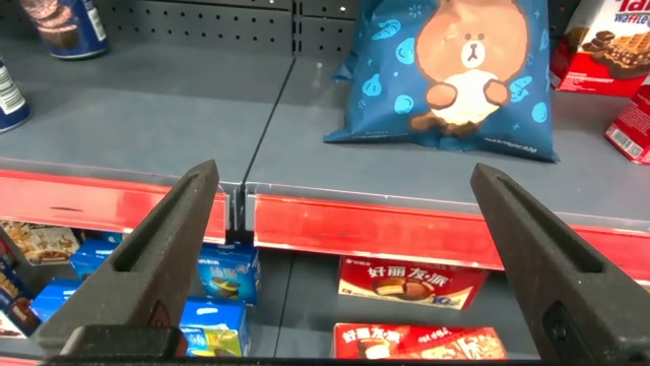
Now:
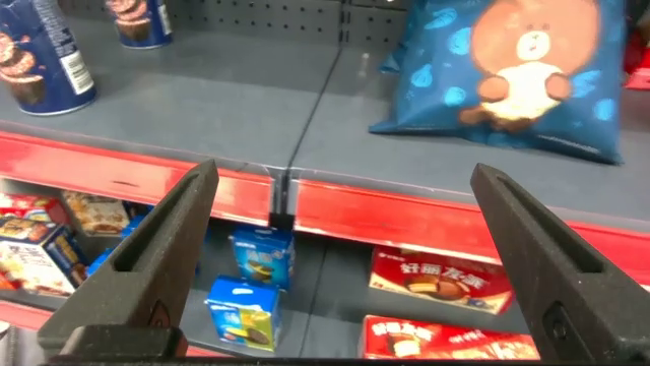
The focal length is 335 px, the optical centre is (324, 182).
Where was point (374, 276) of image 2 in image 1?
[342, 282]
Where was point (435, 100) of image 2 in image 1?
[386, 108]
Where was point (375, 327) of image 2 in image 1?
[345, 335]
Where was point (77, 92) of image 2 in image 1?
[6, 111]
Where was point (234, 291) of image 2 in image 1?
[198, 311]
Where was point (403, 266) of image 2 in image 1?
[370, 271]
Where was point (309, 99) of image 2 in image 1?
[263, 111]
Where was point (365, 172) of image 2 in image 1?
[321, 183]
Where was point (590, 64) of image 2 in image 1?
[522, 71]
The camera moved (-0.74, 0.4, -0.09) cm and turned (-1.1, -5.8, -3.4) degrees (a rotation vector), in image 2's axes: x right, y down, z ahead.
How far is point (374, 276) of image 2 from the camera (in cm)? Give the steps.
Match in image 1: (342, 282)
Lens distortion: small
Corrected for the turn = (342, 282) rotated by (1.1, 5.8, 3.4) degrees = (370, 278)
Shift in x = 370 - 374 = -4 px, too small to triangulate
Estimated depth ~ 64.4 cm
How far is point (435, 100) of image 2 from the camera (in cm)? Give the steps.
Match in image 1: (386, 108)
Lens distortion: small
Corrected for the turn = (386, 108) rotated by (1.1, 5.8, 3.4) degrees = (427, 104)
Shift in x = 427 - 435 = -8 px, too small to triangulate
Estimated depth ~ 28.4 cm
